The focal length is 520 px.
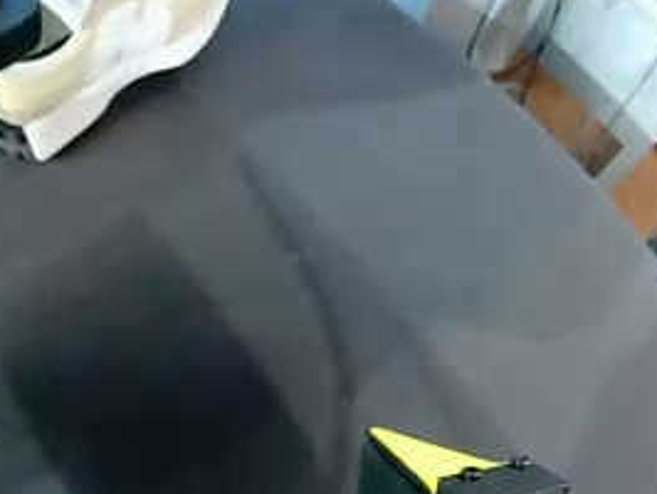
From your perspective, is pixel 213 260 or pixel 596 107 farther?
pixel 596 107

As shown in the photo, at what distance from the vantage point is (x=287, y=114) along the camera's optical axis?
0.453 meters

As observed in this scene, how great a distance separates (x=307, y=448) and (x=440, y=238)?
201 mm

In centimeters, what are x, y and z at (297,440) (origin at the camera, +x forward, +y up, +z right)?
(33.1, -12.8, -1.5)

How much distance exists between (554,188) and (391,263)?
0.215 metres

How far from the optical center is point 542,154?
1.689ft

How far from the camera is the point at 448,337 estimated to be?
39.3 centimetres

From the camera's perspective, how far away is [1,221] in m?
0.343

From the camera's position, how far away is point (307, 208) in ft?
1.357

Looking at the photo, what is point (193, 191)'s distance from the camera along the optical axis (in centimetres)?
39.6

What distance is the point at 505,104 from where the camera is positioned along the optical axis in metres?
0.535

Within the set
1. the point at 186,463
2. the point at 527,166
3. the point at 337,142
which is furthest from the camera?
the point at 527,166

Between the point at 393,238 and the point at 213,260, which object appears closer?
the point at 213,260

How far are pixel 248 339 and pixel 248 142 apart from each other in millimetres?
170

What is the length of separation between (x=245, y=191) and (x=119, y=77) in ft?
0.470

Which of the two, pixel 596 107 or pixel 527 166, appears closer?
pixel 527 166

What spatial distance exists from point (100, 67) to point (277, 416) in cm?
29.5

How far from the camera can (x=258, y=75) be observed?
18.45 inches

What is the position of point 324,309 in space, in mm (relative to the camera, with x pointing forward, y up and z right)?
(378, -45, -2)

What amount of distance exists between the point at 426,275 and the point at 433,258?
0.018 metres

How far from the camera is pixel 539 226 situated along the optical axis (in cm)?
46.8

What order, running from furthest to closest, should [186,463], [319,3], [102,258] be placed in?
[319,3] → [102,258] → [186,463]

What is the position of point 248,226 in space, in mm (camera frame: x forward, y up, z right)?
(394, 16, -61)
